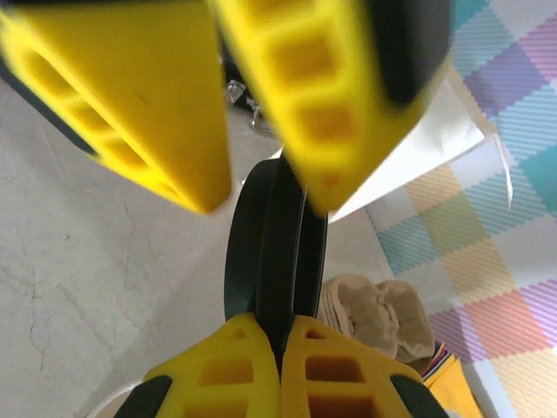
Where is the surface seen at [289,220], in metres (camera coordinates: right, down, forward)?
(0.004, 0.003, 0.087)

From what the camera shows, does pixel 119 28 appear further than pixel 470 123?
No

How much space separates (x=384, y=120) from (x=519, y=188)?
0.602m

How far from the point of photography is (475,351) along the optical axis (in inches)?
21.93

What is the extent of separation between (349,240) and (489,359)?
28.9 cm

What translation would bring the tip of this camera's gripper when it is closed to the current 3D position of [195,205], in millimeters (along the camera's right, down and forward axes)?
(-24, -36, 3)

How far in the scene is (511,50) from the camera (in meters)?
0.545

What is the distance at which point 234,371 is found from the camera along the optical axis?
7.1 cm

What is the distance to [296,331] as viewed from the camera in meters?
0.081

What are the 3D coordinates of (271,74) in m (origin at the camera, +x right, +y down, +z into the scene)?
(-0.001, -0.021, 0.052)

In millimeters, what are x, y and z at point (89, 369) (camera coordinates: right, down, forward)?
(-139, 119, 253)

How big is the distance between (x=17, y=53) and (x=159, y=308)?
0.910 ft

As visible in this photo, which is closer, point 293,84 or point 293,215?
point 293,84

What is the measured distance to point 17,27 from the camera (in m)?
0.061

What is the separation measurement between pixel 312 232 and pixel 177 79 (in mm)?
103

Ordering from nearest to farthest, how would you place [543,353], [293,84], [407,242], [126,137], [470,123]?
[293,84] < [126,137] < [470,123] < [543,353] < [407,242]

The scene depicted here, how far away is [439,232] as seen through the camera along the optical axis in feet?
1.993

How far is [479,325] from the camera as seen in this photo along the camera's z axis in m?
0.556

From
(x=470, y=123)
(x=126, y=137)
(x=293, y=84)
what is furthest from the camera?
(x=470, y=123)

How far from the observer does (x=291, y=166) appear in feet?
0.319

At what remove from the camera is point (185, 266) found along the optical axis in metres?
0.349

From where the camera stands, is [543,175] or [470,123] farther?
[543,175]

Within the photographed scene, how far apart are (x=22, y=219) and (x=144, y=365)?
6.04 inches

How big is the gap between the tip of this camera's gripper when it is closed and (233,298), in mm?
17

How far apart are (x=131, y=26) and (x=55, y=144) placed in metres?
0.299

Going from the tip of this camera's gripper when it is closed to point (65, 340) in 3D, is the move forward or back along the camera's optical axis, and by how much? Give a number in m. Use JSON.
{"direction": "forward", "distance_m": 0.159}

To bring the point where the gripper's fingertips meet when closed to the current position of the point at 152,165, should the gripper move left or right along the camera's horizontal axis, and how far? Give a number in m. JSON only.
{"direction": "left", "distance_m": 0.032}
